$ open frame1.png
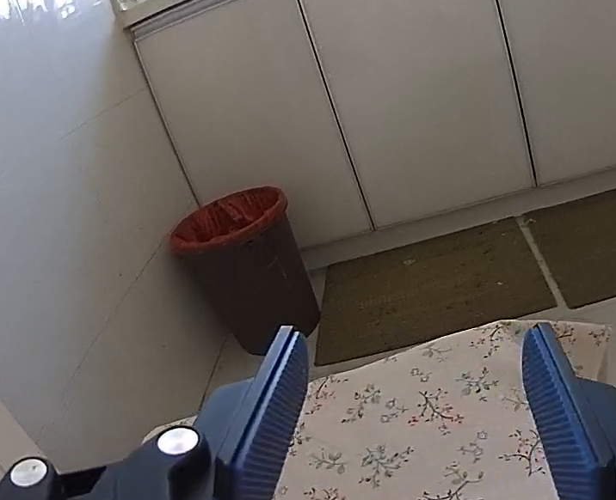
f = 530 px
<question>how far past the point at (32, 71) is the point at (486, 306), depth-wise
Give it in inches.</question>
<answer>Roughly 9.0 inches.</answer>
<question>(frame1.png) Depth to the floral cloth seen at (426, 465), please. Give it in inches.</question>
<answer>I'd estimate 17.9 inches.</answer>
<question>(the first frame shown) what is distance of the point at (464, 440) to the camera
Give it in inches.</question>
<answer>I'd estimate 18.2 inches.</answer>
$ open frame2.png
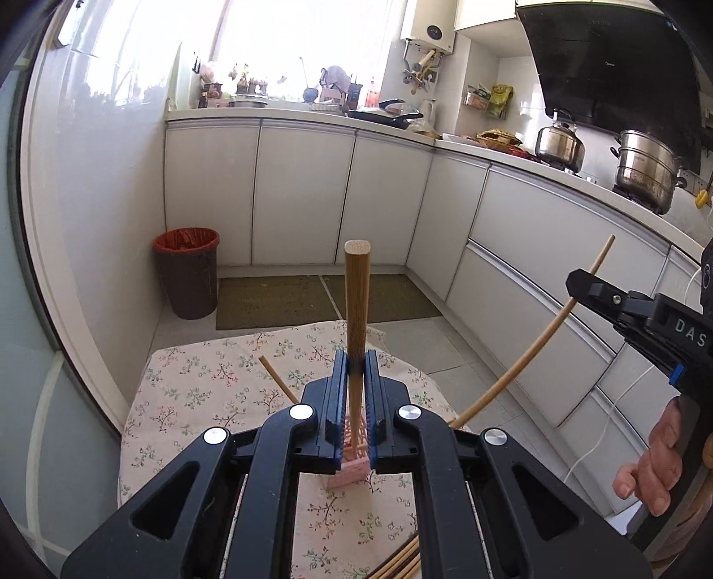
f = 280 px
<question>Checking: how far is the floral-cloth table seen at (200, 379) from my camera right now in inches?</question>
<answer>It's roughly 17.4 inches from the lens.</answer>
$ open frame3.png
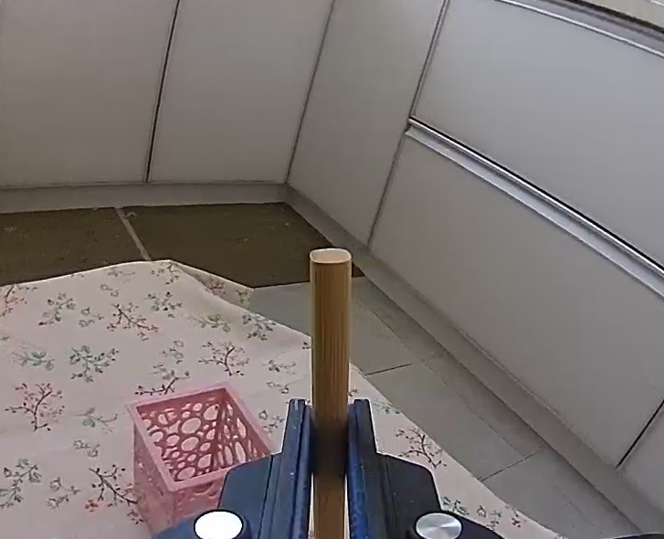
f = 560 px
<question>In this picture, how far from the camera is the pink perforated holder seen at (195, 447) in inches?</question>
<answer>It's roughly 14.9 inches from the lens.</answer>
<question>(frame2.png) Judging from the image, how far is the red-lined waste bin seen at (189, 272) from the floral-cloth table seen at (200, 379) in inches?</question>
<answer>About 21.3 inches apart.</answer>
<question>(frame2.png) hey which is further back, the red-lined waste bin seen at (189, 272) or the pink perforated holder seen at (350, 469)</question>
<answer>That would be the red-lined waste bin.</answer>
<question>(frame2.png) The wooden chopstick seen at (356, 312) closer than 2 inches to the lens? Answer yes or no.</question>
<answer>No.</answer>
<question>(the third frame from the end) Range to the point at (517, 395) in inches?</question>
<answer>Roughly 18.8 inches from the viewpoint.</answer>
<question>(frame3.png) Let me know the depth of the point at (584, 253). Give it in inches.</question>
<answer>33.4 inches, roughly.</answer>
